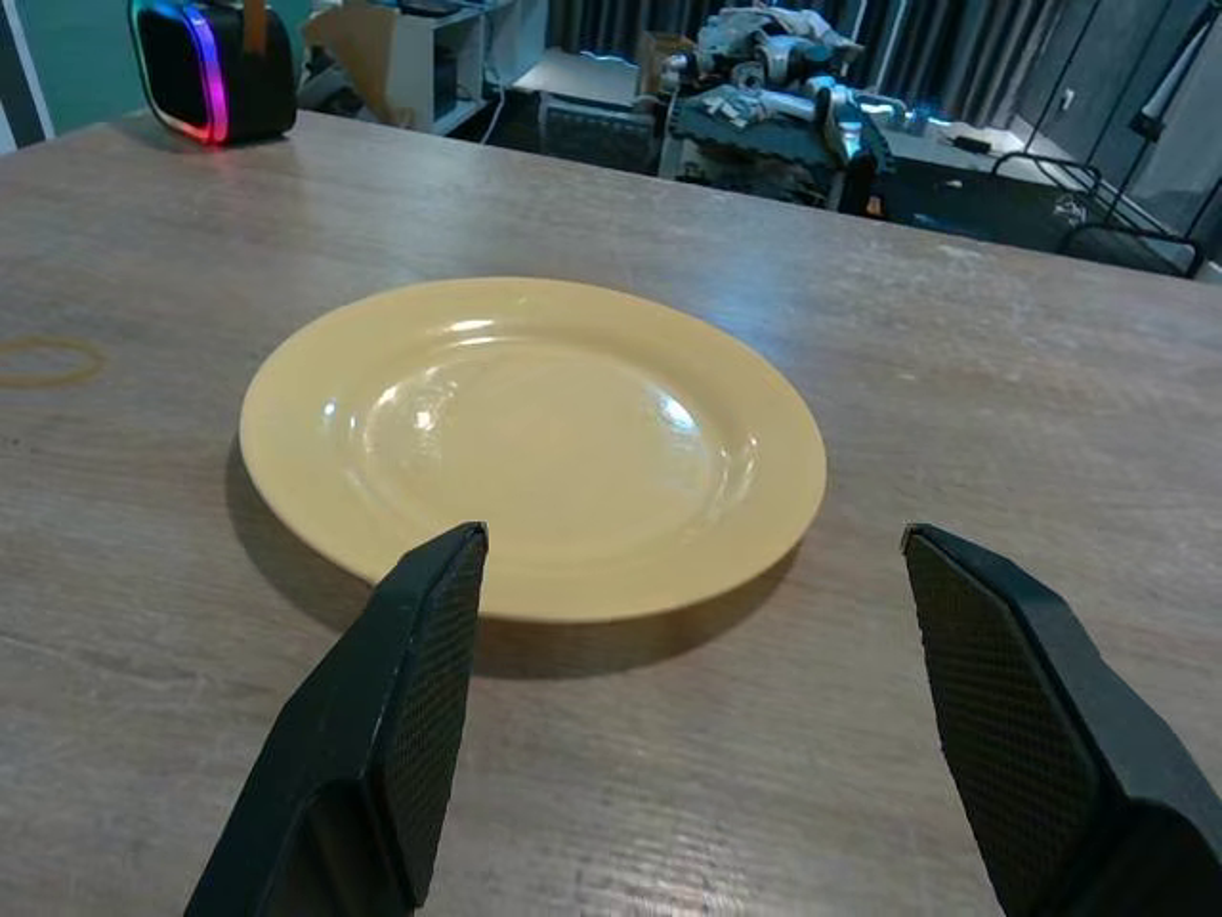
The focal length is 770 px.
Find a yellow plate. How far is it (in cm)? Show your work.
Position in the image: (638, 463)
Edges: (240, 435), (826, 464)
Apparent size = sqrt((826 - 240)^2 + (464 - 435)^2) = 587 px
Actual size ≈ 19.2 cm
Depth = focal length * actual size / apparent size = 770 * 19.2 / 587 = 25.2 cm
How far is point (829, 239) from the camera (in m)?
0.52
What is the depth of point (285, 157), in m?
0.52
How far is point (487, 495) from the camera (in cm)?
25.0
